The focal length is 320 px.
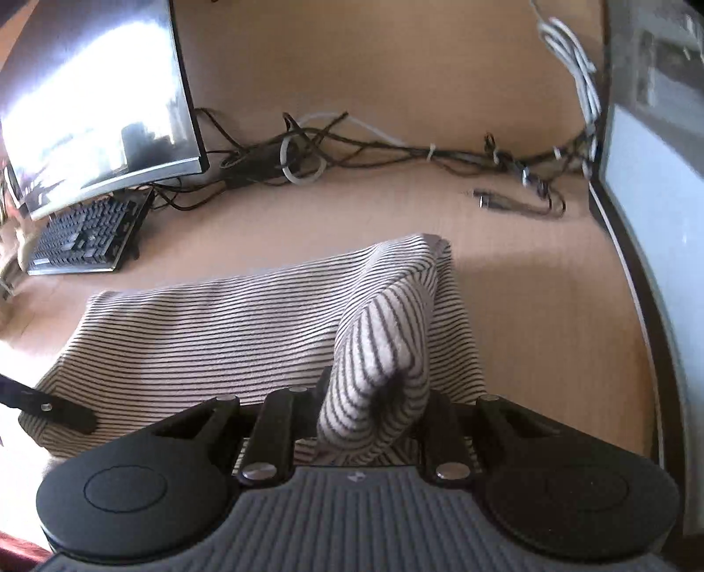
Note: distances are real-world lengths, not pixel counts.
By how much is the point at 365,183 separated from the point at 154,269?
0.891 feet

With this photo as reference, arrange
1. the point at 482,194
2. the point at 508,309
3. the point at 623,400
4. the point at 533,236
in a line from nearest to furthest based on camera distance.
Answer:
the point at 623,400
the point at 508,309
the point at 533,236
the point at 482,194

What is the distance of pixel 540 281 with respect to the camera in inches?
8.92

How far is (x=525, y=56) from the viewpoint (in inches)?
10.14

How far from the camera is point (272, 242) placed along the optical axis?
1.053 ft

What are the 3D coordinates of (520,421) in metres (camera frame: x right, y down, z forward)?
(0.043, 0.033, 0.071)

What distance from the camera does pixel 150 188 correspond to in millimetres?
398

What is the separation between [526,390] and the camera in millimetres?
171

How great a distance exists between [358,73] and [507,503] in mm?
429

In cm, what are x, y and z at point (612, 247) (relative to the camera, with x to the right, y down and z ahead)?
(24.2, -4.1, 23.3)

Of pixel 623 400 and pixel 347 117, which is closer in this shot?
pixel 623 400

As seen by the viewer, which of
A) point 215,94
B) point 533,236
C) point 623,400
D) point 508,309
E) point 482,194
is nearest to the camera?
point 623,400

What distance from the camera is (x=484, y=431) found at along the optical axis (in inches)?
2.89

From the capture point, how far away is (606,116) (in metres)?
0.21

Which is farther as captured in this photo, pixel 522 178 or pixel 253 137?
pixel 253 137

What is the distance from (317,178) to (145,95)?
24.1 cm

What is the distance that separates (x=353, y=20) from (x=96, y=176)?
40.4 cm

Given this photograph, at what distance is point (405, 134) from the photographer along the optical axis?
0.38 metres

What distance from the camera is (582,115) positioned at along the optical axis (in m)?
0.27

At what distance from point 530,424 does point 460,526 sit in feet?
0.13

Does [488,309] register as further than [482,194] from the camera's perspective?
No

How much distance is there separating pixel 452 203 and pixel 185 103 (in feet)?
0.92

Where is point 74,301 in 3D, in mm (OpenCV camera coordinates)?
(-385, 14, 329)
